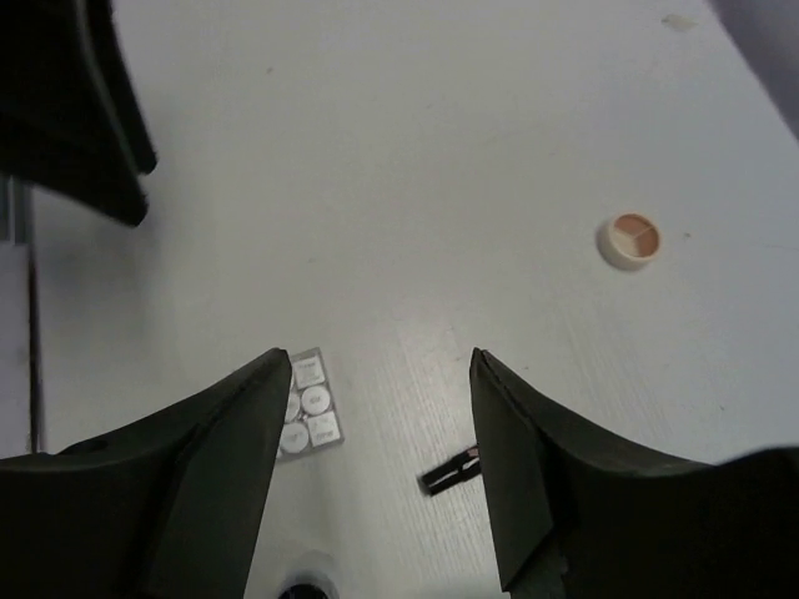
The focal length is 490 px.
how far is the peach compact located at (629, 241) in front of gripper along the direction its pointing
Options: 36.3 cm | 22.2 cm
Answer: 22.2 cm
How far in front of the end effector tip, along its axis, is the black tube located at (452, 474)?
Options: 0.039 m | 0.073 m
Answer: 0.039 m
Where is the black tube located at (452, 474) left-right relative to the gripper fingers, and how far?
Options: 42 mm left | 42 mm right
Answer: 42 mm right
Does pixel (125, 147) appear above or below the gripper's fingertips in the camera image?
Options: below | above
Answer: above
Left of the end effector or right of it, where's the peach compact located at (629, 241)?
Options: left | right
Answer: right
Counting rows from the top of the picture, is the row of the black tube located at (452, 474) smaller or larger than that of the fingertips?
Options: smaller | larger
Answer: larger
